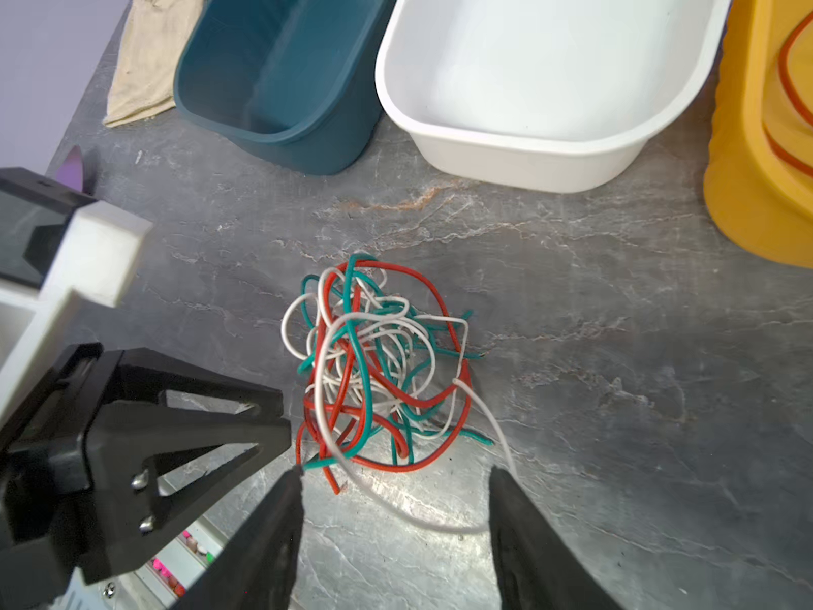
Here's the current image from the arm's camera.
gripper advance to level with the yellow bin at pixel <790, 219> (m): 0.07
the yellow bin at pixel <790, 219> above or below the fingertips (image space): above
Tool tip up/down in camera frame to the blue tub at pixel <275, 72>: up
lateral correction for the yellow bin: right
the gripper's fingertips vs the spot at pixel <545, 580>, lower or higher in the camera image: higher
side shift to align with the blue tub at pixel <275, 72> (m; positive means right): -0.11
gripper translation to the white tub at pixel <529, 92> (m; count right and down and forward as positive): [0.10, -0.10, 0.21]
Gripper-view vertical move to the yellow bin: up
